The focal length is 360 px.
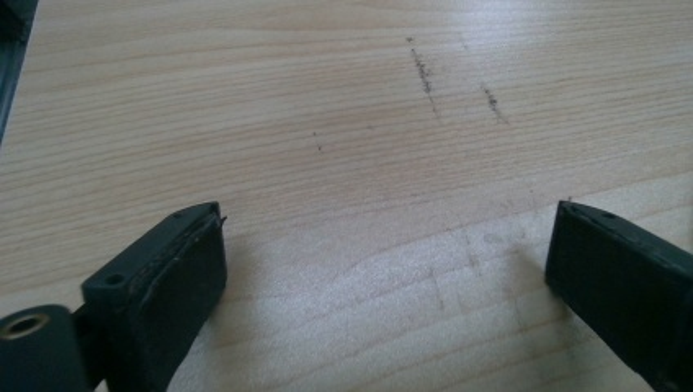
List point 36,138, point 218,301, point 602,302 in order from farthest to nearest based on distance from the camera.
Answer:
point 36,138 > point 218,301 > point 602,302

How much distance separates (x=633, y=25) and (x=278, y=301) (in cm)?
17.3

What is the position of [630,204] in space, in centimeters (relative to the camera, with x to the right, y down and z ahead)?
(8.7, 0.3, 10.8)

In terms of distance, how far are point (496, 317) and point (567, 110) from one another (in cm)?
8.0

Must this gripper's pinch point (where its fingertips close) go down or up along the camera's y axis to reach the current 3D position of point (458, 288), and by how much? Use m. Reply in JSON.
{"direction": "down", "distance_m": 0.018}

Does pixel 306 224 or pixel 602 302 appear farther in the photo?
pixel 306 224

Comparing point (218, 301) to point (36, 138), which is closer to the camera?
point (218, 301)

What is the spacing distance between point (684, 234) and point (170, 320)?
0.137m

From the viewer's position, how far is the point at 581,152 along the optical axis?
0.383 feet

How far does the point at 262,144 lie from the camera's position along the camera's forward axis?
0.121 meters

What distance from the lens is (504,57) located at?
0.448 feet

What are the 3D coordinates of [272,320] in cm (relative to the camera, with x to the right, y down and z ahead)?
(-2.0, 3.4, 9.6)

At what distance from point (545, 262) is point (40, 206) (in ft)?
0.514

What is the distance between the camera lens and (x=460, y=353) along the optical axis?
3.56 inches

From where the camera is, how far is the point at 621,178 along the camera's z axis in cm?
11.2

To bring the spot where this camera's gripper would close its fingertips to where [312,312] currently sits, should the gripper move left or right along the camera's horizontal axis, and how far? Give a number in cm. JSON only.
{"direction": "left", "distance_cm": 1.9}

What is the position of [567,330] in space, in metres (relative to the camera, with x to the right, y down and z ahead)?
(0.058, 0.035, 0.092)

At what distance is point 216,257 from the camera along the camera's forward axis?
82 mm

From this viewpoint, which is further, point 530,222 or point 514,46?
point 514,46

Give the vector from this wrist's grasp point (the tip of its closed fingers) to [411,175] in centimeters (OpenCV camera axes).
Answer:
(1.1, -1.4, 0.1)

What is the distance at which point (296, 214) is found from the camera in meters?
0.109

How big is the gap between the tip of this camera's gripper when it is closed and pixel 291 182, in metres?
0.030

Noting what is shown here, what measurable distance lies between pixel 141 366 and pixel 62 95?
125 mm

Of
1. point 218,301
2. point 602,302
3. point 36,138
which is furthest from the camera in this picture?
point 36,138

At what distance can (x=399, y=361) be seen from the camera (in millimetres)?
90

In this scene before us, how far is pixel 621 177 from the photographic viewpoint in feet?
0.368

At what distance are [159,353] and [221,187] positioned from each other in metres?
0.061
